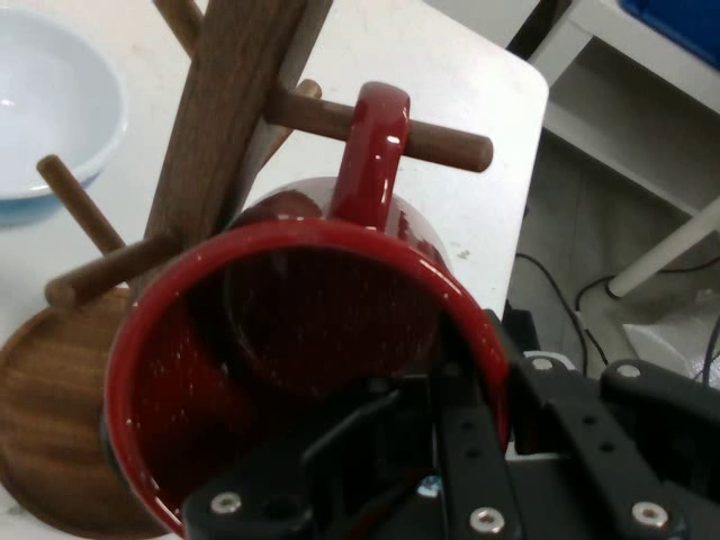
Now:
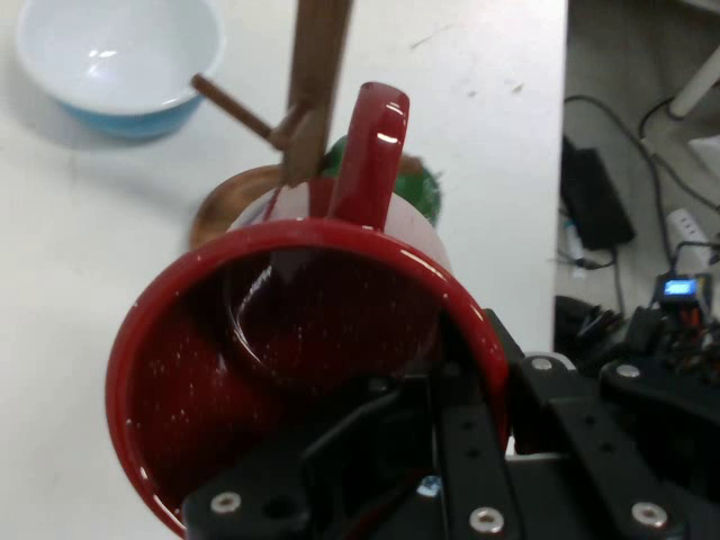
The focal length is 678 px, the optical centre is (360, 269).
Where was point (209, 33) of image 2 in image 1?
[112, 112]
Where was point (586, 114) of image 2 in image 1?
[528, 275]
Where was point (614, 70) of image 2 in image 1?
[562, 237]
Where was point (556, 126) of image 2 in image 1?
[498, 306]
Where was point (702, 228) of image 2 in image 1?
hidden
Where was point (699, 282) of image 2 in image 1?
hidden
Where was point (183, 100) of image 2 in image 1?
[47, 187]
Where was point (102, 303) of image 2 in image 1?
out of view
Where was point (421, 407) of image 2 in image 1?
moved
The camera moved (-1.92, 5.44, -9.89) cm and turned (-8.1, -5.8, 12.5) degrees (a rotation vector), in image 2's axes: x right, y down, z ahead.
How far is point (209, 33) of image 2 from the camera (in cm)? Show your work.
In image 1: (112, 112)
Lens distortion: small
With the camera's turn undone = (112, 112) rotated by (8.1, 5.8, -12.5) degrees = (141, 66)
Parallax in x = 141 - 209 = -68 px
Pixels from centre = 141 - 360 = -219 px
Depth = (focal length * move right - pixels from centre * move ahead) / parallax = (678 * (-1.92) - (-219) * (-9.89)) / (-68) = (-1301.76 - 2165.91) / (-68) = -3467.67 / (-68) = 51.0 cm
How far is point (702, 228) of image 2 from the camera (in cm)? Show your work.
In image 1: hidden, so can't triangulate
Depth by eye ~ 134.7 cm
